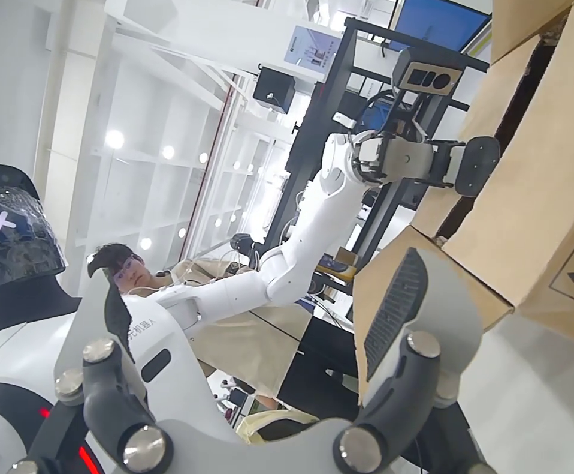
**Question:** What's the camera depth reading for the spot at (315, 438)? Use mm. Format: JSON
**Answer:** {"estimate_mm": 62}

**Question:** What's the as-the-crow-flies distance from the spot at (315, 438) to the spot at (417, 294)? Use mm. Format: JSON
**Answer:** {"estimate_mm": 48}

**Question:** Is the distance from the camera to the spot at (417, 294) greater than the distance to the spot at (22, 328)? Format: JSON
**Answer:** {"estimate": false}

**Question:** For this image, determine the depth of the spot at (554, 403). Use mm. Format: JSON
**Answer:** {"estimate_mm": 285}

